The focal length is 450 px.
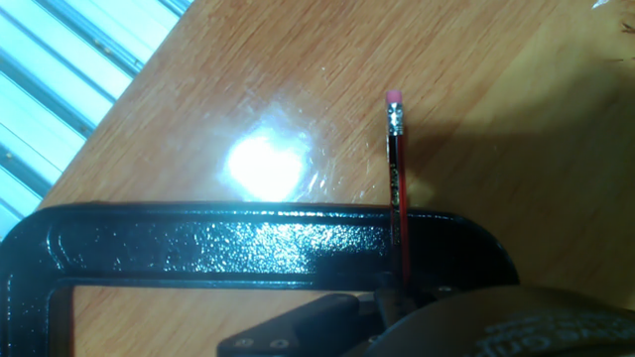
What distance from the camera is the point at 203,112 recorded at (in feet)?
0.849

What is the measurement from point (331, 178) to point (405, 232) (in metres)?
0.052

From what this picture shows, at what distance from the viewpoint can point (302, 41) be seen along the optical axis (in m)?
0.255

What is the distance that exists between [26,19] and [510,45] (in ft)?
0.917

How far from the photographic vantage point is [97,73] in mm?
262

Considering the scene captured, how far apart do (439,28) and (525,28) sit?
4.8cm

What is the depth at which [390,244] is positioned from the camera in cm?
24.4

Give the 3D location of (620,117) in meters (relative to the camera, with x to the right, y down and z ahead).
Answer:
(0.167, -0.035, 0.253)

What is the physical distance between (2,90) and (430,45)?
0.823ft

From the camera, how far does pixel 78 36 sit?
26.2 centimetres

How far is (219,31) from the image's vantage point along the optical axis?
25.6 centimetres

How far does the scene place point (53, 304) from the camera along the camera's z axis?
255 millimetres

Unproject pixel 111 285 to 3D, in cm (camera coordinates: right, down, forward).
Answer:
(-11.9, 5.9, 25.2)

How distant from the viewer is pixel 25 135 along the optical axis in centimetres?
26.6

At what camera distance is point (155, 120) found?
26.0 centimetres

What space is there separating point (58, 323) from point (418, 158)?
228 mm

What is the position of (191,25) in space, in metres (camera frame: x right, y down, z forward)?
(-0.075, -0.088, 0.256)

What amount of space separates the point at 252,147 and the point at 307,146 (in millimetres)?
32
